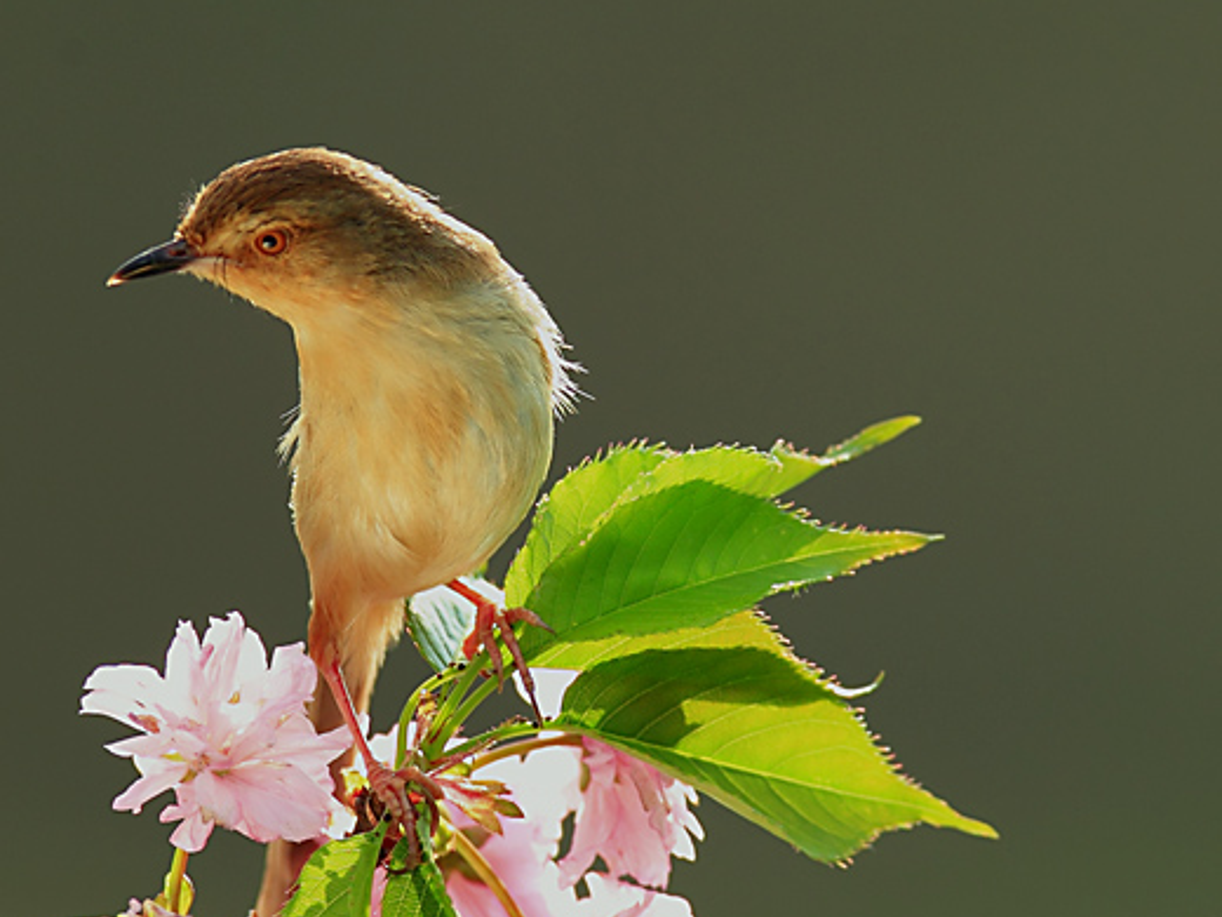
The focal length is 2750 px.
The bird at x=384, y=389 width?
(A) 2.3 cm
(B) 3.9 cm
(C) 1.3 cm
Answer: B
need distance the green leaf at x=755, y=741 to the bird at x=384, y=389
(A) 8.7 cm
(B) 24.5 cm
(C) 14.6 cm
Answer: A
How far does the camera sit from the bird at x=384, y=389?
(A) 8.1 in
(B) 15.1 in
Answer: B
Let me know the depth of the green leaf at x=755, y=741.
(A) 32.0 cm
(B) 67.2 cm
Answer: A
